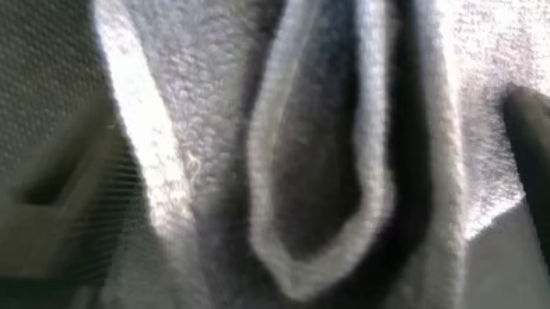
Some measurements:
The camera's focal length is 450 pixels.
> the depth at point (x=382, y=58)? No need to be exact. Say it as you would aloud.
Nine centimetres
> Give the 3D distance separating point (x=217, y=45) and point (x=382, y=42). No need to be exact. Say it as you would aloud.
Three centimetres
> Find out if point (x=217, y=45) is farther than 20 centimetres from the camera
No
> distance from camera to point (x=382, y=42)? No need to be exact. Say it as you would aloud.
Nine centimetres
